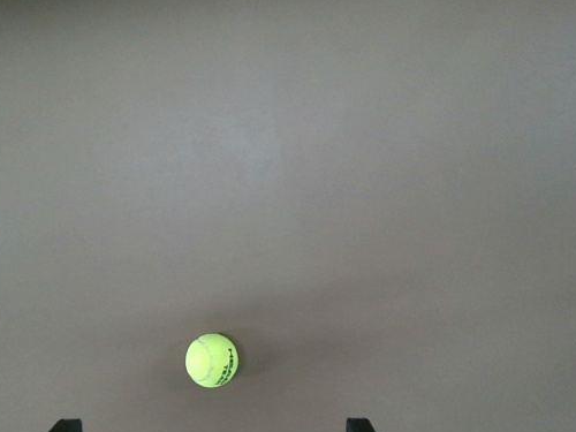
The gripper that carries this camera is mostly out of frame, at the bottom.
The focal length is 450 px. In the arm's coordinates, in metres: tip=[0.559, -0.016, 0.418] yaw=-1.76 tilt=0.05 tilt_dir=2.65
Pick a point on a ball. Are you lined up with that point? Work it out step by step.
Ball: at (212, 362)
Where the gripper would land: (241, 264)
Offset right in the picture ≈ -0.035 m
Offset up in the picture ≈ -0.113 m
Picture right, in the arm's axes = (cos(yaw), sin(yaw)) = (cos(-1.76), sin(-1.76)) = (-0.188, -0.982)
Picture up, in the arm's axes = (-sin(yaw), cos(yaw)) = (0.982, -0.188)
Move = offset right × picture right + offset up × picture up = -0.035 × (-0.188, -0.982) + (-0.113) × (0.982, -0.188) = (-0.104, 0.056) m
Goal = tip + move = (0.559, -0.016) + (-0.104, 0.056) = (0.455, 0.040) m
Length of the move = √((-0.104)² + 0.056²) = 0.118 m
Lined up (within 0.02 m)? 0.118 ≥ 0.02, so no
